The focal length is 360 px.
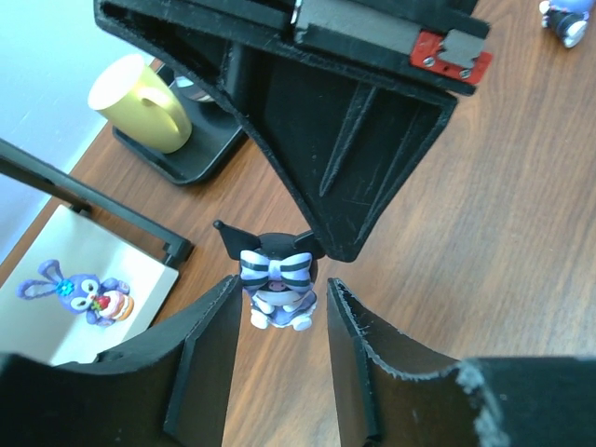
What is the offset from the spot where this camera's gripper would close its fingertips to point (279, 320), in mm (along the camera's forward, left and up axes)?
(21, 3, -20)

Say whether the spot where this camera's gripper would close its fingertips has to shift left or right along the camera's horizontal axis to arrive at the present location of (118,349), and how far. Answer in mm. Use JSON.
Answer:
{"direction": "left", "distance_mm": 32}

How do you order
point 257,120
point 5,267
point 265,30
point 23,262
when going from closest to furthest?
point 265,30
point 257,120
point 23,262
point 5,267

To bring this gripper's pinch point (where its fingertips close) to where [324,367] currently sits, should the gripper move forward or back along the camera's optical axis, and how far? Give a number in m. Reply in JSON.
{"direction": "forward", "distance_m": 0.136}

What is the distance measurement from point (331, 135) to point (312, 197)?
0.083 feet

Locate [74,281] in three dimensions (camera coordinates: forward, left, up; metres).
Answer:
(0.324, 0.207, -0.050)

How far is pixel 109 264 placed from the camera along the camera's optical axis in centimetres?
39.7

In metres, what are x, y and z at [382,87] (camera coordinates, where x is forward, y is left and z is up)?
(0.098, -0.021, 0.038)

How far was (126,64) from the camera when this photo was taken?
417 millimetres

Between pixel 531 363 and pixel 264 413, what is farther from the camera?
pixel 264 413

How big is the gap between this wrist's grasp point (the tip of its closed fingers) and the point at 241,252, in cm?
2.2

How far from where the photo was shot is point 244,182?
40.6 centimetres

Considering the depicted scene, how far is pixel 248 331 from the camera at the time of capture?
0.32 m

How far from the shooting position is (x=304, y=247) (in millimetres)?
156

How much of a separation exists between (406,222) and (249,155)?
0.666ft

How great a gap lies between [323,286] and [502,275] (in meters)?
0.14

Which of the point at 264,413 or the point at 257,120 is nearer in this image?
the point at 257,120

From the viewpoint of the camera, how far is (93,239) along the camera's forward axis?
428mm

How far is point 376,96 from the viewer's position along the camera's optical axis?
0.359 ft

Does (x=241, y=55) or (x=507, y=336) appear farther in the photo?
(x=507, y=336)

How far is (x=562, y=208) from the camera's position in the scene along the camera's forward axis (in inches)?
10.37

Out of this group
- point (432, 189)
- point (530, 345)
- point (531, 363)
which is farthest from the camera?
point (432, 189)

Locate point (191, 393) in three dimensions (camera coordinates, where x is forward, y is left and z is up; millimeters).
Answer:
(78, 24, -36)

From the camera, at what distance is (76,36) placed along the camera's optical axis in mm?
531

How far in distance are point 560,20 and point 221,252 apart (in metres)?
0.38

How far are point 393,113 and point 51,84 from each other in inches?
23.51

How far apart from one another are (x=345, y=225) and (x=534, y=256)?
0.19 meters
